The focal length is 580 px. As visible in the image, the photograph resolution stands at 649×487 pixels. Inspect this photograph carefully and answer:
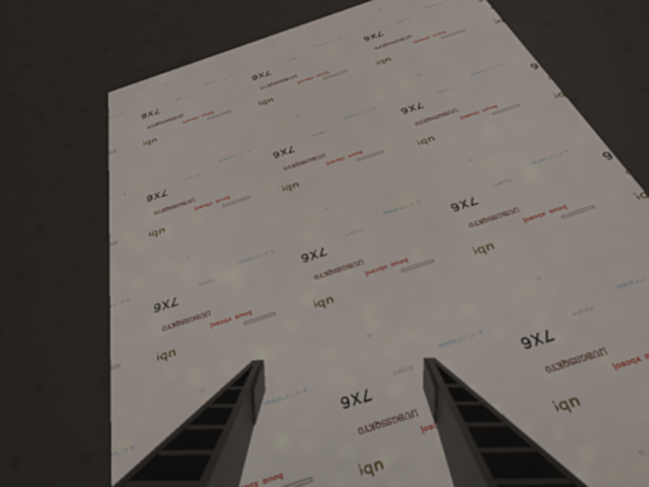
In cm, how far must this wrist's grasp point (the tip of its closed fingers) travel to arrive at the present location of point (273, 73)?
19.2

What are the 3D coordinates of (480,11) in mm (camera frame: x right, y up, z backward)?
(80, 119, -300)

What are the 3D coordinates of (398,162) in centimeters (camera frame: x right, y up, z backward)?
(3.2, 3.5, -25.1)

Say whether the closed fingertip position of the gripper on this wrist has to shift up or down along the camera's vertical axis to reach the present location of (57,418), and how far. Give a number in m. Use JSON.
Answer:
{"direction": "down", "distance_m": 0.027}

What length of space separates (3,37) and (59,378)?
288mm

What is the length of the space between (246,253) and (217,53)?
14.7 centimetres

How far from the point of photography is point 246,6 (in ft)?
1.16

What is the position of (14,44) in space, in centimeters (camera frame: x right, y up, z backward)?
(-20.8, 13.4, -39.2)

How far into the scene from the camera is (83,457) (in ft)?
0.67

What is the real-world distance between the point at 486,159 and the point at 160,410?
16.0cm

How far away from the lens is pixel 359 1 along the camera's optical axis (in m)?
0.33

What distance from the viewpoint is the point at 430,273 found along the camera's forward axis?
0.21m

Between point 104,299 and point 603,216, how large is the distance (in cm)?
19.8

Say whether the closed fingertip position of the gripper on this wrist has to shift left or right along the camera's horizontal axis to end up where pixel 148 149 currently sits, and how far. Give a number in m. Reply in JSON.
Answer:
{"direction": "left", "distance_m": 0.094}

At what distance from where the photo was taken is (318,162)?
0.858 ft

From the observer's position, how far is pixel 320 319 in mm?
214

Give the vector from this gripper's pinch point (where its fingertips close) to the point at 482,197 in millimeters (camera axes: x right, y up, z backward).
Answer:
(57, 56, -62)

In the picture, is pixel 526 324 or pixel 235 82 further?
pixel 235 82

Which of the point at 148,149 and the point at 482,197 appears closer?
the point at 482,197

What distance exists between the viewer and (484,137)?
0.815ft

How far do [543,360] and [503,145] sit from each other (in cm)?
9.7

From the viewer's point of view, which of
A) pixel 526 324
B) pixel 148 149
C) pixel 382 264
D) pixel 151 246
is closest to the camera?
pixel 526 324

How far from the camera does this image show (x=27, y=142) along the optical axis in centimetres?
32.1

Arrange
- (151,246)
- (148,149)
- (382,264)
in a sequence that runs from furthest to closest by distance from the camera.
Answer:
(148,149) → (151,246) → (382,264)

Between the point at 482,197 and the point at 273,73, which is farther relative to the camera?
the point at 273,73

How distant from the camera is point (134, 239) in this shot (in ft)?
0.85

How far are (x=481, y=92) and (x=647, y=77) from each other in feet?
0.22
